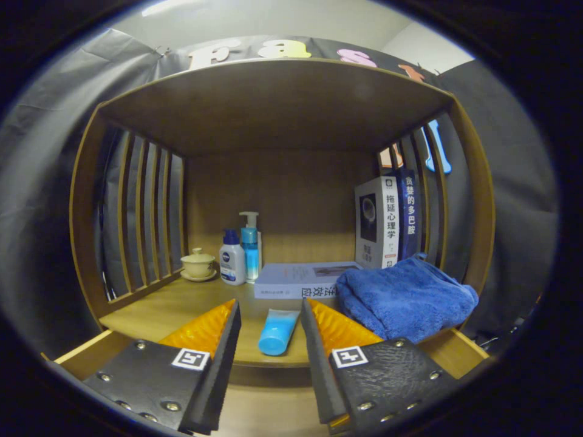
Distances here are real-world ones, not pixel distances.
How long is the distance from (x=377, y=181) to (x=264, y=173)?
28.2cm

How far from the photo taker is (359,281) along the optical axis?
0.248 m

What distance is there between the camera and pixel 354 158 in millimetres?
515

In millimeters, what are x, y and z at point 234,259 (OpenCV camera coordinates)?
(-118, 97, 392)

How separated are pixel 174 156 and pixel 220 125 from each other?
0.658 feet

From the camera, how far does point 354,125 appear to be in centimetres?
35.5

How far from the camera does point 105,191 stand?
45.4cm

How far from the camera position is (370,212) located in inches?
15.98

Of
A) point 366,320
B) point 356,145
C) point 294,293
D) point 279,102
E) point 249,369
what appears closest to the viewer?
point 249,369

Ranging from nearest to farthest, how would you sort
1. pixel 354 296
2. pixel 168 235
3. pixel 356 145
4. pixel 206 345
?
pixel 206 345, pixel 354 296, pixel 168 235, pixel 356 145

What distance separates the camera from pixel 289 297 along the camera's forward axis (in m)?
0.330

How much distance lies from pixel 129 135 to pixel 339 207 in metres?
0.524

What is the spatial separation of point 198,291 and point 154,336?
18.1cm

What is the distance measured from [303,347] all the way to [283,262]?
31.3 cm

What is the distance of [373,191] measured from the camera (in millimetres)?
383

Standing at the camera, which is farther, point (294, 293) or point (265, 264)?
point (265, 264)

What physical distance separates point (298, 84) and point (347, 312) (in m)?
0.372

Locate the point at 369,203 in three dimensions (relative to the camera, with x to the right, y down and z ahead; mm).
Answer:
(169, -38, 406)

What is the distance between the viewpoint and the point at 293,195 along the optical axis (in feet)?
1.653

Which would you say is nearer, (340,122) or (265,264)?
(340,122)

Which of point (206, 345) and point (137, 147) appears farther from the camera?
point (137, 147)

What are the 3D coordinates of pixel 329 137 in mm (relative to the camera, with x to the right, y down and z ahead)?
(92, -217, 424)

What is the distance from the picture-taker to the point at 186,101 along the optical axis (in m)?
0.227
